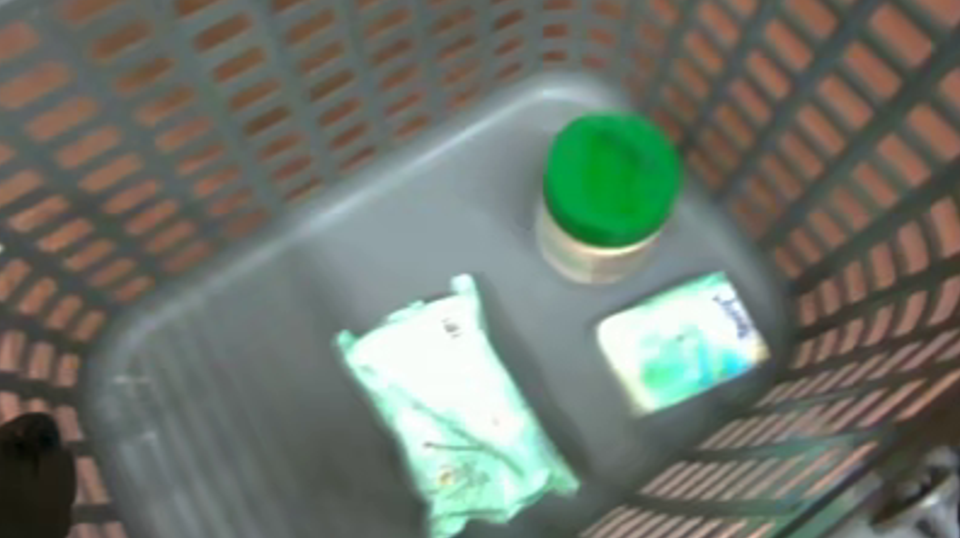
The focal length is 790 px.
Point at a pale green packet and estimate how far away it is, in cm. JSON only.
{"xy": [483, 461], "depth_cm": 38.3}
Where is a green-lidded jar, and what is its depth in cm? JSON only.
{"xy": [614, 163], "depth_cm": 39.0}
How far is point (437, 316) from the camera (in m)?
0.420
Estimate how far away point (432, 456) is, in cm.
38.7
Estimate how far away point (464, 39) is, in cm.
42.8
